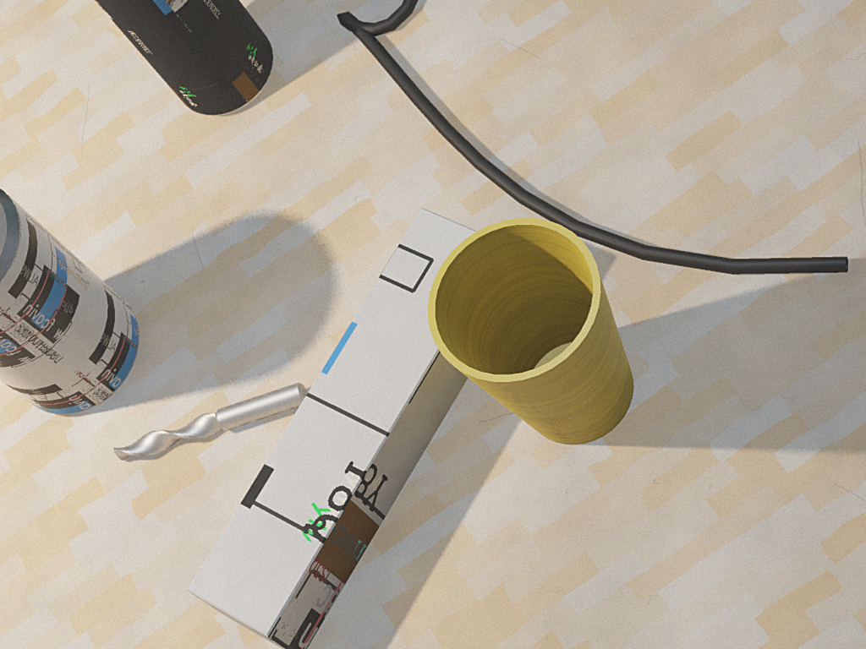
From pixel (561,41) to the cup at pixel (529,320) it is sixteen centimetres.
The photo places the box at pixel (340,455) at a depth of eighty-six centimetres.
The vector from pixel (16,196) to the box at pixel (340,455) has a length of twenty-seven centimetres.
Pixel (16,196) appears at a camera distance of one hundred three centimetres.
The cup at pixel (529,320) has a depth from the camera of eighty-seven centimetres.
Measured from the camera, pixel (229,40) is ninety-six centimetres away.
From the viewpoint of this photo, pixel (812,36) is ninety-two centimetres away.
The distance from the camera to pixel (561,41) is ninety-six centimetres.
